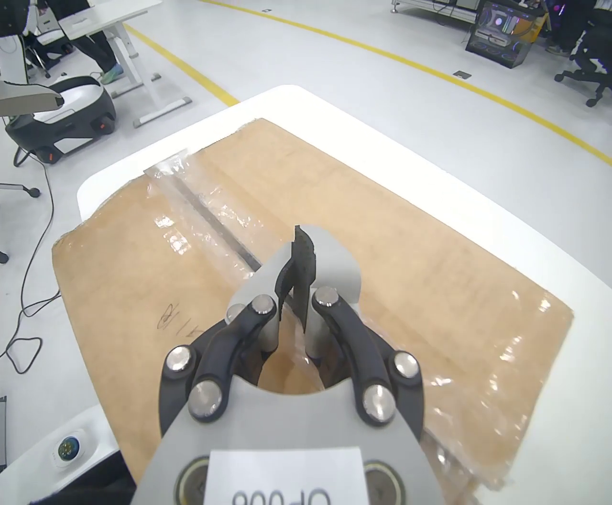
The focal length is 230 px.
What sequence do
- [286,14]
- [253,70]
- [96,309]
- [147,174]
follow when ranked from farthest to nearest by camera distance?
1. [286,14]
2. [253,70]
3. [147,174]
4. [96,309]

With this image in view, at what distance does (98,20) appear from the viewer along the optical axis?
3.956 feet

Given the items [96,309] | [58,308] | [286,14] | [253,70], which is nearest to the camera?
[96,309]

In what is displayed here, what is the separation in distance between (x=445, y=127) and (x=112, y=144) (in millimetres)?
2271

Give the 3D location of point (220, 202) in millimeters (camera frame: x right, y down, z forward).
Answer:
(-61, -35, 185)

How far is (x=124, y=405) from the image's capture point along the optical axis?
12.4 cm

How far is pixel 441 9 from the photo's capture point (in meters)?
2.134

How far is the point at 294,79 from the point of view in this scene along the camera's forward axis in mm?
1827

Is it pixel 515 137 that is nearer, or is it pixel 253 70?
pixel 515 137

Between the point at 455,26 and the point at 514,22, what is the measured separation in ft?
2.960

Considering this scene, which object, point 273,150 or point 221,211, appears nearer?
point 221,211

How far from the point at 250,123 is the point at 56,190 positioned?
1.900 m

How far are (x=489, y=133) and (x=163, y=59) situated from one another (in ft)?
10.035

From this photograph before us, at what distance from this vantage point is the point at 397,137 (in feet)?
4.493

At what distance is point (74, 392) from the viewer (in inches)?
32.11

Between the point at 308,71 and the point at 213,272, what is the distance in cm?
228.0

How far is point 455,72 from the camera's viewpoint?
5.714ft

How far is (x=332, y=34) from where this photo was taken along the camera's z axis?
227.7cm

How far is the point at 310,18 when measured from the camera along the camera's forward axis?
8.448 ft

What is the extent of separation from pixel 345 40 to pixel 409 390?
299.1 centimetres

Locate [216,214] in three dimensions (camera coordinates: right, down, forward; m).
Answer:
(-0.062, -0.024, 0.178)

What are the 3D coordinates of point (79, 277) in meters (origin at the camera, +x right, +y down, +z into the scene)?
(-0.165, 0.024, 0.169)

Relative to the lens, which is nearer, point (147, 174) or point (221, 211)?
point (221, 211)
